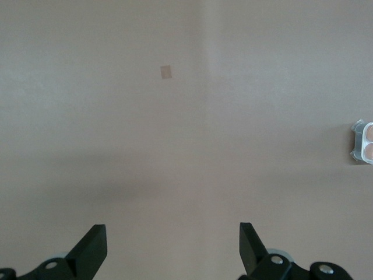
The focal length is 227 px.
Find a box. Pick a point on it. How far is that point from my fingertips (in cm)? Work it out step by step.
Where the fingertips would meet: at (174, 227), depth ≈ 16.4 cm
Box: at (364, 141), depth ≈ 55.2 cm
Ahead = object depth - fingertip depth = 55.2 - 16.4 = 38.8 cm
Right of the fingertips ≈ 44.5 cm
Down from the fingertips ≈ -6.3 cm
Distance = √(ahead² + right² + down²) = √(38.8² + 44.5² + (-6.3)²) = 59.4 cm
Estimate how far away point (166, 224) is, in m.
0.58
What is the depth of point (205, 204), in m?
0.58
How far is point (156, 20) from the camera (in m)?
0.51
